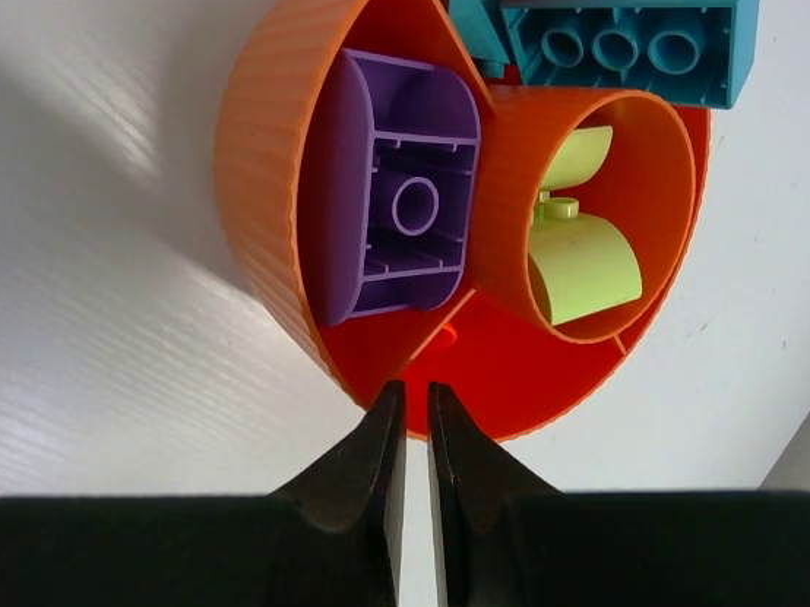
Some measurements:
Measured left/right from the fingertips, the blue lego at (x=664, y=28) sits 6.3 cm right.
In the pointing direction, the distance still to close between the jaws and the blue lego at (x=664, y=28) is 6.5 cm.
